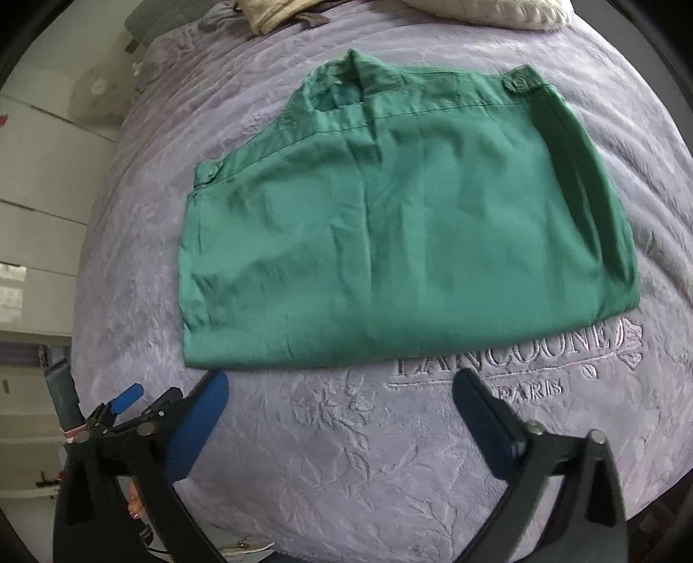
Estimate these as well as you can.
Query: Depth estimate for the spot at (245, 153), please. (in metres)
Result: 0.291 metres, roughly.
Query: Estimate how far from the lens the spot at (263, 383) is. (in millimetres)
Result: About 243 millimetres from the camera.
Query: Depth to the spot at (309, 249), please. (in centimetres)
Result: About 23.8 centimetres.
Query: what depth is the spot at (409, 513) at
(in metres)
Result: 0.169 metres from the camera.
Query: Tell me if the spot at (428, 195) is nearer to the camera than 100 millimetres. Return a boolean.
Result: False
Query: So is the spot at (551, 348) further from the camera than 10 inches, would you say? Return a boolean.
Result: False
